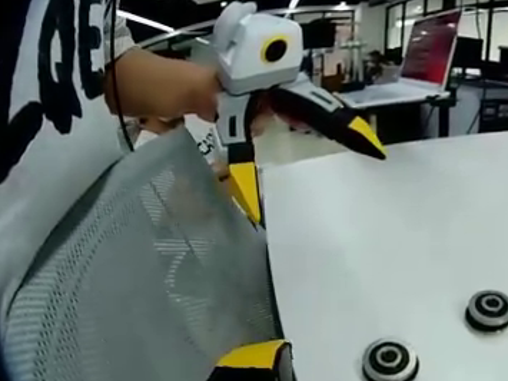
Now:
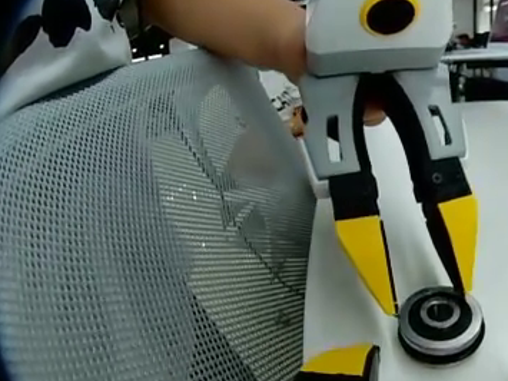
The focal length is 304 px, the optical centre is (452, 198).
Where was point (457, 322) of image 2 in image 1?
[400, 363]
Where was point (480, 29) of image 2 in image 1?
[390, 45]
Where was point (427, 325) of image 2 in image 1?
[381, 366]
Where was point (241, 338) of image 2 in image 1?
out of view
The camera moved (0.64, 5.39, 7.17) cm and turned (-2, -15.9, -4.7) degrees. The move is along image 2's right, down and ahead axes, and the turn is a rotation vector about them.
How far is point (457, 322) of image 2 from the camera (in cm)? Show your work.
In image 1: (400, 363)
Lens distortion: too large to triangulate
Estimated depth ≈ 13.7 cm
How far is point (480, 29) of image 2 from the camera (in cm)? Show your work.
In image 1: (390, 45)
Lens distortion: too large to triangulate
Estimated depth ≈ 456.1 cm
